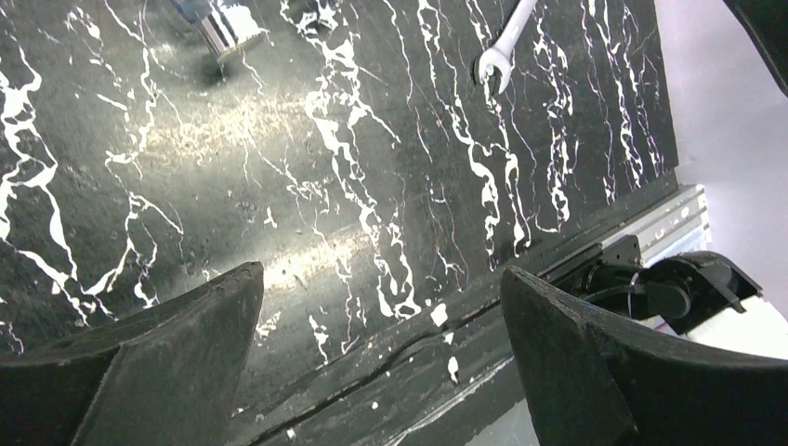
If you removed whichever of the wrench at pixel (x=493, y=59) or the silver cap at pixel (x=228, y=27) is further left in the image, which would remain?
the wrench

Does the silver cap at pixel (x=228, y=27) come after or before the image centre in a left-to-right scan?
before

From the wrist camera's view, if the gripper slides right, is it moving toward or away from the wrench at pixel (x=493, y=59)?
toward

